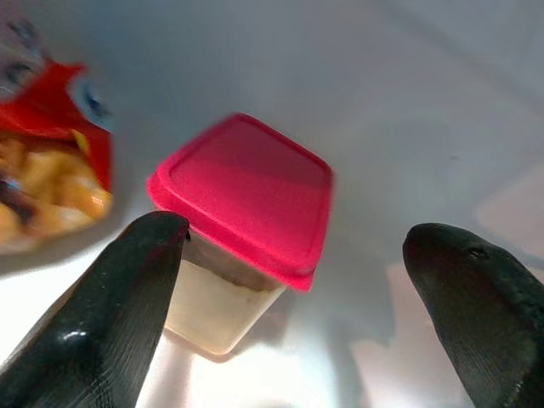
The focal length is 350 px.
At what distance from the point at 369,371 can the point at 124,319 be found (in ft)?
0.427

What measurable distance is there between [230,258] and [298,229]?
1.06 inches

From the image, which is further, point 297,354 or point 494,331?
point 297,354

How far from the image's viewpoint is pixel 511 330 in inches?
2.36

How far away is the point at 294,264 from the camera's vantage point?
0.348 feet

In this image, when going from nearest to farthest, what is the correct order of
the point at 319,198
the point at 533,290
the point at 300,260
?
1. the point at 533,290
2. the point at 300,260
3. the point at 319,198

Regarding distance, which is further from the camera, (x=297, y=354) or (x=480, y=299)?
(x=297, y=354)

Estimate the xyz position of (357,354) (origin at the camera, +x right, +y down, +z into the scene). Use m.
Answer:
(0.039, 0.072, 0.158)

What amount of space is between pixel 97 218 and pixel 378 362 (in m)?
0.138

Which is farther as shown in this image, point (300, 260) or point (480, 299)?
point (300, 260)

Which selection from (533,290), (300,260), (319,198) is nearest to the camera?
(533,290)

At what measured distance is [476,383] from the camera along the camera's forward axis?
0.072 m

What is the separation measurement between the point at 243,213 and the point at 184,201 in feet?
0.066

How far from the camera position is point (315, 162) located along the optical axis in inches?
6.19

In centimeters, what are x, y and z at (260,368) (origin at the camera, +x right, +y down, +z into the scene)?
(-0.5, 7.0, 14.2)

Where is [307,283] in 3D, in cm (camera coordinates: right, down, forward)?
(1.1, 2.7, 11.1)

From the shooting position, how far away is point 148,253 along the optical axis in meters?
0.070

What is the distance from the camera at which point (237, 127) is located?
151 millimetres

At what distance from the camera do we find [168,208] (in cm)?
10.4

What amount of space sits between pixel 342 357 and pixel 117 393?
0.385 ft

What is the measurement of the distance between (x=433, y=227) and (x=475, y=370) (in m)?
0.034

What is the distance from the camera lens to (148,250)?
2.78 inches

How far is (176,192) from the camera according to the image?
0.103m
